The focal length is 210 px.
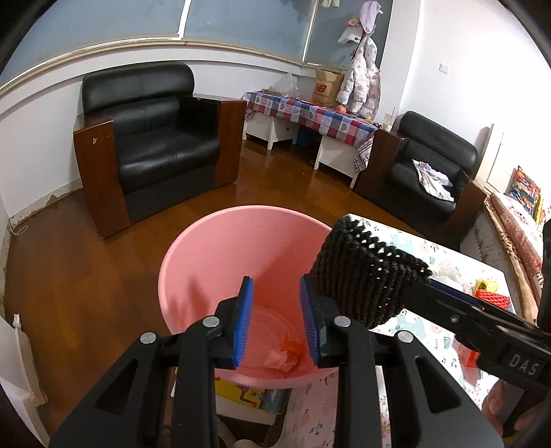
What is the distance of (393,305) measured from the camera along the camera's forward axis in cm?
11.4

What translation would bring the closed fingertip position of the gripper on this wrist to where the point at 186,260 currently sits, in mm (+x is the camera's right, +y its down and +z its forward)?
(-104, 5, 98)

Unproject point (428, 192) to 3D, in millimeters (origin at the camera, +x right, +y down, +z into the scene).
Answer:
(988, -222, 1110)

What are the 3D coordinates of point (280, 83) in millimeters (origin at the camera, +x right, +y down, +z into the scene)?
(39, -1348, 1680)

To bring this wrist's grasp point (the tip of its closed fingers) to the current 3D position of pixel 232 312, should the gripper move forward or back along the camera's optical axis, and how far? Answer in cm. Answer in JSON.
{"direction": "back", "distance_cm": 4.1}

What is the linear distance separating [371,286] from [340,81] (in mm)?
1972

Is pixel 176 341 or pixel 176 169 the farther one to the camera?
pixel 176 169

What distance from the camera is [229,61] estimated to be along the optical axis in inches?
54.76

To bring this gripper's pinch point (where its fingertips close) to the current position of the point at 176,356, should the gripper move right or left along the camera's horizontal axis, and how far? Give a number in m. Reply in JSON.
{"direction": "left", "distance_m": 0.038}

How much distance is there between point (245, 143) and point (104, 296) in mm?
1859

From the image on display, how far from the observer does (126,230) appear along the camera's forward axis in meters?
0.86

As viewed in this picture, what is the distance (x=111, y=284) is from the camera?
63.3 cm

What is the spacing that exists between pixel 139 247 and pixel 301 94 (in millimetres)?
2038

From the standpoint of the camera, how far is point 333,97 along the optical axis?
1.58 metres

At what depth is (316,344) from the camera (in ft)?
0.24

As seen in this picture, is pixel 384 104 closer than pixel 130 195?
No

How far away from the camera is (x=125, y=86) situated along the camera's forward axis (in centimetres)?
81.7

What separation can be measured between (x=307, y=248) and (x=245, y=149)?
5.943 feet

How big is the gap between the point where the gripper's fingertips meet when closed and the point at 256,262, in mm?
209

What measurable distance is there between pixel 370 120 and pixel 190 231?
1.84 m

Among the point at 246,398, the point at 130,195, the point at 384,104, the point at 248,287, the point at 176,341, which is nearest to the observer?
the point at 176,341

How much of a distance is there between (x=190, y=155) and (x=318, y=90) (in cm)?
140.9

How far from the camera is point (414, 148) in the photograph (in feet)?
4.68

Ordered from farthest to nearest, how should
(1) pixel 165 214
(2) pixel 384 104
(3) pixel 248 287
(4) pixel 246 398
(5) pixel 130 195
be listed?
(2) pixel 384 104
(1) pixel 165 214
(5) pixel 130 195
(4) pixel 246 398
(3) pixel 248 287

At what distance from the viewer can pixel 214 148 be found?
102.3cm

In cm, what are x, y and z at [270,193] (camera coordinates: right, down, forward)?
(-4.0, -21.2, 135.2)

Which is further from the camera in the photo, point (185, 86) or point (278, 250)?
point (185, 86)
